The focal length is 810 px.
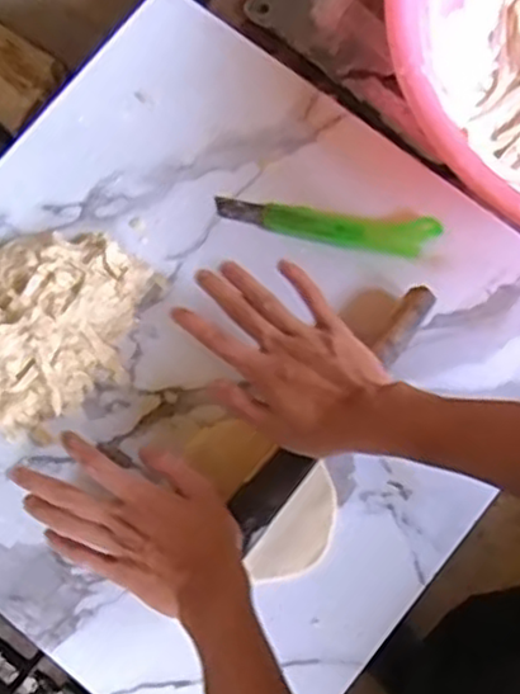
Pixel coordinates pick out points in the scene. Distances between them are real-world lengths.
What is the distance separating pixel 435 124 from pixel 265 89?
188mm

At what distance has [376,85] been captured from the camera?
2.361ft

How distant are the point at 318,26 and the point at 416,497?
1.391 ft

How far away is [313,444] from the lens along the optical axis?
22.30 inches

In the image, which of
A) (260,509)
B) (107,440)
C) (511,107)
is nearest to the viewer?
(260,509)

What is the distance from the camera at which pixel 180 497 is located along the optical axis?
1.852 feet

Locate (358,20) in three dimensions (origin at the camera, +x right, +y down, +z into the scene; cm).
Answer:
(8.9, -28.5, 75.5)

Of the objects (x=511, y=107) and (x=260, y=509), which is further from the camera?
(x=511, y=107)

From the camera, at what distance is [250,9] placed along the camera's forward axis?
0.77 m

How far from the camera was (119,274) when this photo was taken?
2.188 ft

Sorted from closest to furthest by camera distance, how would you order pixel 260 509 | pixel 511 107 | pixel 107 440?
pixel 260 509 → pixel 107 440 → pixel 511 107

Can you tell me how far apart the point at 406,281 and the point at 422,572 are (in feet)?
0.78

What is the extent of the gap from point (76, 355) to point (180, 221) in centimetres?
14.6

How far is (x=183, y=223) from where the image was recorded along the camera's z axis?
0.69m

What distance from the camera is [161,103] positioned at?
0.73 meters

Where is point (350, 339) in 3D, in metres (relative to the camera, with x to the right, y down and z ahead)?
(0.067, -0.003, 0.600)

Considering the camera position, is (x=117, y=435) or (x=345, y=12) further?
(x=345, y=12)

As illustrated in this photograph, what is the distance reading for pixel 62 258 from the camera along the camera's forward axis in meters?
0.66

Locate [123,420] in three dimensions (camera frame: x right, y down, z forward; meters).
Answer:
(-0.108, 0.061, 0.646)

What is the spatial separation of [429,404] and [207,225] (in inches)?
10.41

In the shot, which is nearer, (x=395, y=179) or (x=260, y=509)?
(x=260, y=509)

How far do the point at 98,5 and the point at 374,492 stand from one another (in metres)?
0.76

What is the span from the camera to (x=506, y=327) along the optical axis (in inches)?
25.92
